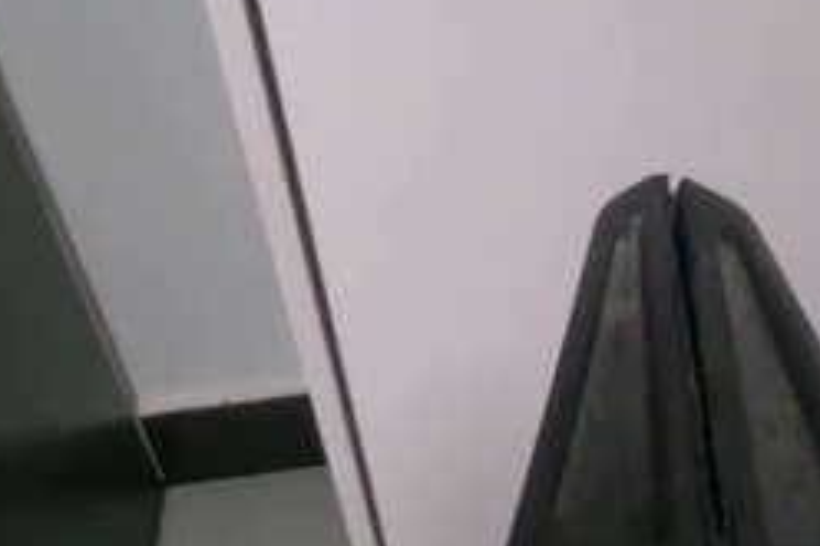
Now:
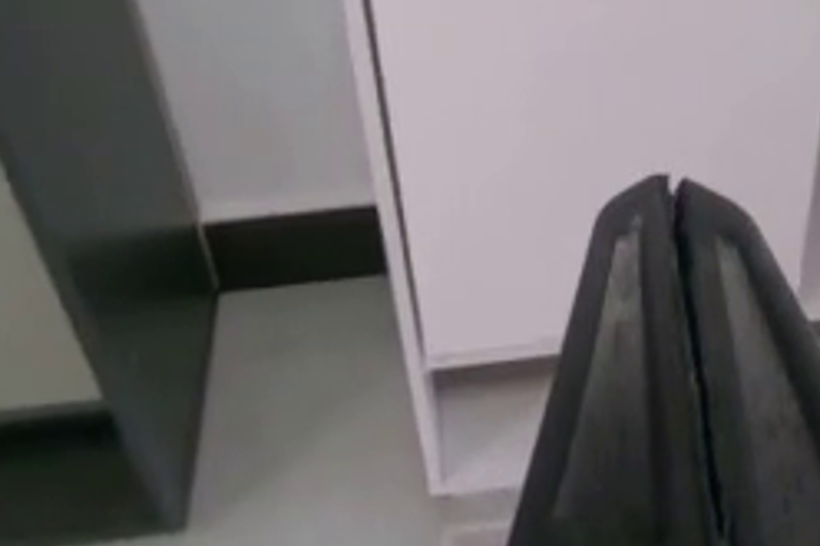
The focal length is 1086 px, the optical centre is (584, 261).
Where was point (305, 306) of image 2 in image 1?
[272, 508]
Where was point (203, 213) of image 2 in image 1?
[140, 405]
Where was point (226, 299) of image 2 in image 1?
[174, 493]
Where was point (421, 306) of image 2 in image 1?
out of view
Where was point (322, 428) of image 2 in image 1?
out of view
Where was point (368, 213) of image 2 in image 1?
hidden
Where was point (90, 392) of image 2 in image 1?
out of view
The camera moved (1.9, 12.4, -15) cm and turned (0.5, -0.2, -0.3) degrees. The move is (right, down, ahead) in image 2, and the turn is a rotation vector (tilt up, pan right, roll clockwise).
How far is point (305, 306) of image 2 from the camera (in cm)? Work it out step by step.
In image 1: (272, 508)
Lens distortion: small
With the camera's turn undone = (272, 508) rotated by (-0.5, 0.2, 0.3) degrees = (274, 516)
Shift in y = 516 - 306 = 210 px
Pixels from centre = 516 - 261 = 255 px
Depth = (focal length * move down - pixels from centre * move ahead) / shift = (1086 * 12.4 - 255 * (-15)) / 210 = (13466.4 - (-3825)) / 210 = 17291.4 / 210 = 82.3 cm
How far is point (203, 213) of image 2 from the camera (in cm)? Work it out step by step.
In image 1: (140, 405)
Lens distortion: small
With the camera's turn undone = (140, 405) rotated by (-0.5, 0.2, 0.3) degrees = (143, 412)
Shift in y = 412 - 213 = 199 px
Pixels from centre = 412 - 261 = 151 px
Depth = (focal length * move down - pixels from centre * move ahead) / shift = (1086 * 12.4 - 151 * (-15)) / 199 = (13466.4 - (-2265)) / 199 = 15731.4 / 199 = 79.1 cm
